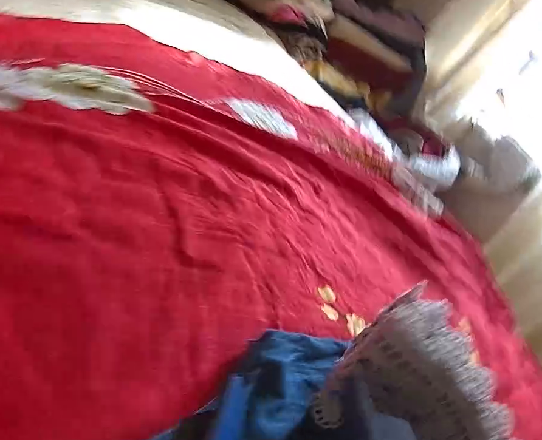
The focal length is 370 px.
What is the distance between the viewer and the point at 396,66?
1698 mm

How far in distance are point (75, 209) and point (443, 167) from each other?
154.7 centimetres

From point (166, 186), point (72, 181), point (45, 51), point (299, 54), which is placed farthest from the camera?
point (299, 54)

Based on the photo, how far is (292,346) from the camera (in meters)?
0.188

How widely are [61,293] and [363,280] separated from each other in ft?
0.796

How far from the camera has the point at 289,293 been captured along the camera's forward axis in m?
0.243

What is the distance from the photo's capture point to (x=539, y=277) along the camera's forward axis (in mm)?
1250

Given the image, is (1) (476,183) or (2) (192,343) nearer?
(2) (192,343)

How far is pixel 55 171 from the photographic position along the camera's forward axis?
0.202 m

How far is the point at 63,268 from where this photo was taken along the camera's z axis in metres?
0.162

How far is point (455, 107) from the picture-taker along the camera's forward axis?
1.647 meters

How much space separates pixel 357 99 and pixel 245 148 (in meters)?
1.518

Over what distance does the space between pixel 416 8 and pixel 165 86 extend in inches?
83.43

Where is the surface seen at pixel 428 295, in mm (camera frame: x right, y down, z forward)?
(164, 75, 359)

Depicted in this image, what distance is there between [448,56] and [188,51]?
5.109ft

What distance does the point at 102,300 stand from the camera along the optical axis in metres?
0.163

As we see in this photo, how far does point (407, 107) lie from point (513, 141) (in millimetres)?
558

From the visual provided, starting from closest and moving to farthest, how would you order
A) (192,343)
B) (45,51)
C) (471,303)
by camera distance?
(192,343) → (45,51) → (471,303)

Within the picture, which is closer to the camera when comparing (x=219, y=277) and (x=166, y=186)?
(x=219, y=277)

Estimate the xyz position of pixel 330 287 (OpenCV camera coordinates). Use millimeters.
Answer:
(45, 50, 276)

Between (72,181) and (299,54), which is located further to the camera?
(299,54)

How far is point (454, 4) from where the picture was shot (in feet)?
5.310

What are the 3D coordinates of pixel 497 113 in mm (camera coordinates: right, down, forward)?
(1224, -659, 1752)
